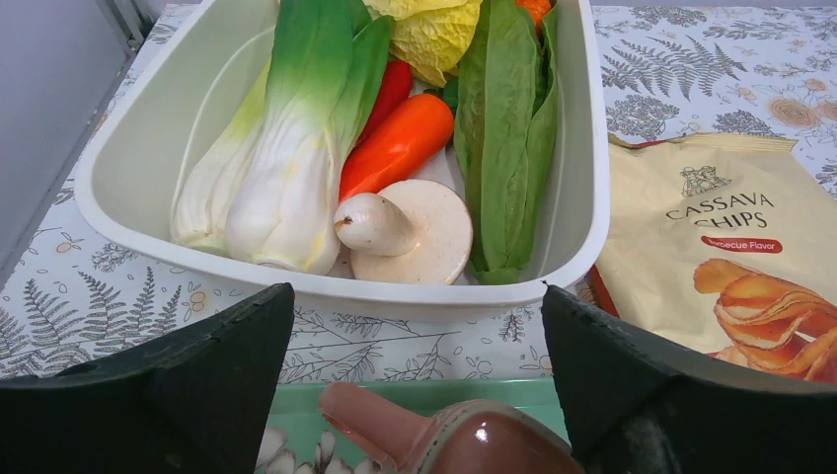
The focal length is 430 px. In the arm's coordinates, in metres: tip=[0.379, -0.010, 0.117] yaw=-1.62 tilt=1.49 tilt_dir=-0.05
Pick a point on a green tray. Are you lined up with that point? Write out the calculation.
Green tray: at (422, 397)
Where the gripper would land if lowered vertically: (413, 379)
Gap right in the image: about 0.005 m
Gap up in the image: about -0.009 m
Image right, in the arm's axes = (cos(yaw), sin(yaw)) = (cos(-1.62), sin(-1.62)) = (-0.049, -0.999)
Image up, in the arm's axes = (-sin(yaw), cos(yaw)) = (0.999, -0.049)
Move = gap right * image right + gap up * image up = 0.005 * (-0.049, -0.999) + (-0.009) * (0.999, -0.049) = (-0.009, -0.005) m
Goal = tip + move = (0.379, -0.010) + (-0.009, -0.005) = (0.370, -0.015) m
Length of the move = sqrt((-0.009)^2 + (-0.005)^2) = 0.010 m
Lined up (within 0.02 m)? 0.010 < 0.02, so yes
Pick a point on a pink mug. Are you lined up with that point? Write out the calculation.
Pink mug: at (481, 436)
Where the gripper would land if lowered vertically: (413, 379)
Gap right in the image: about 0.020 m
Gap up in the image: about -0.047 m
Image right, in the arm's axes = (cos(yaw), sin(yaw)) = (cos(-1.62), sin(-1.62)) = (-0.049, -0.999)
Image up, in the arm's axes = (-sin(yaw), cos(yaw)) = (0.999, -0.049)
Move = gap right * image right + gap up * image up = 0.020 * (-0.049, -0.999) + (-0.047) * (0.999, -0.049) = (-0.048, -0.018) m
Goal = tip + move = (0.379, -0.010) + (-0.048, -0.018) = (0.331, -0.028) m
Length of the move = sqrt((-0.048)^2 + (-0.018)^2) = 0.051 m
Lined up (within 0.02 m)? 0.051 >= 0.02, so no
